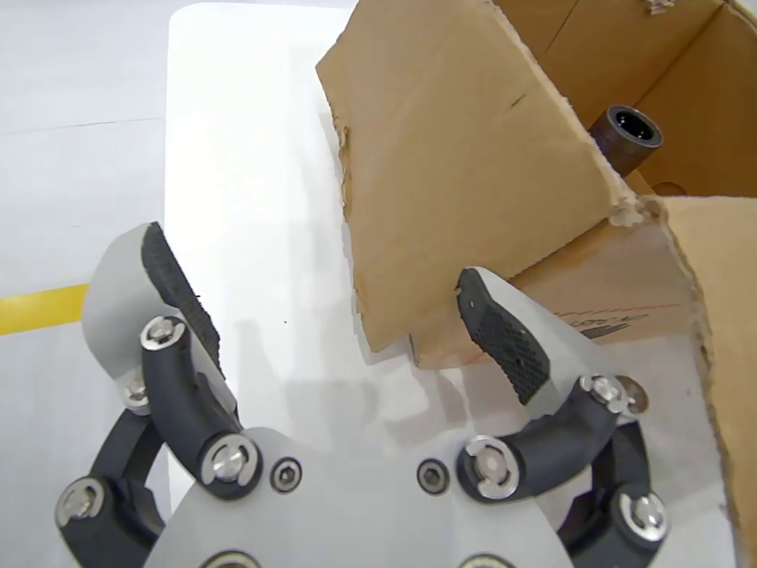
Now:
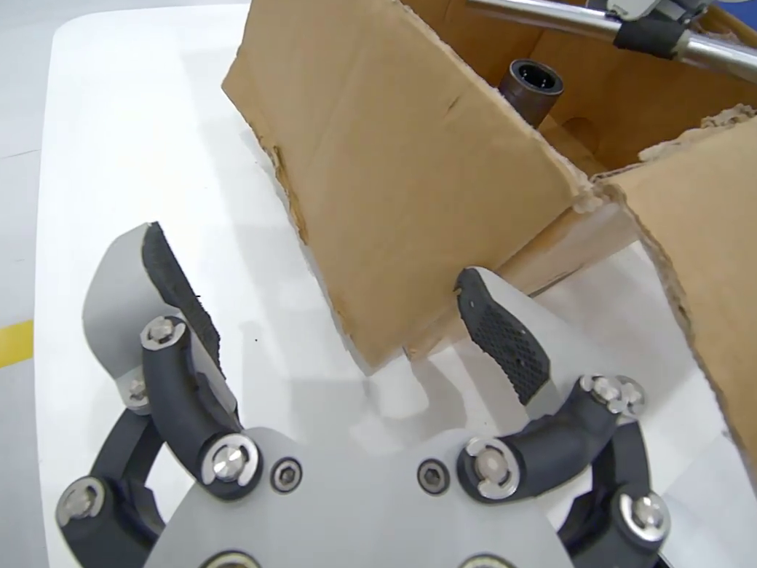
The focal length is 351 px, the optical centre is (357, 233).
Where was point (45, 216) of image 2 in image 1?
[171, 194]
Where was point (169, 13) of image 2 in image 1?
[277, 9]
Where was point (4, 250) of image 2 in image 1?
[62, 215]
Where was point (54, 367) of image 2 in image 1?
hidden
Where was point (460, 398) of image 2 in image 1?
hidden
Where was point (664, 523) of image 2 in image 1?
on the gripper
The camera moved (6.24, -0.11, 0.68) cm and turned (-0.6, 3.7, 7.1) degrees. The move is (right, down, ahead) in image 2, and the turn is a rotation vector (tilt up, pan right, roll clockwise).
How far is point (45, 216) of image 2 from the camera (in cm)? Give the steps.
Same point in image 1: (171, 194)
Lens distortion: too large to triangulate
Estimated depth ≈ 22.5 cm
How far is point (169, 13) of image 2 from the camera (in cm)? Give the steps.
Same point in image 1: (277, 9)
Lens distortion: too large to triangulate
Estimated depth ≈ 38.4 cm
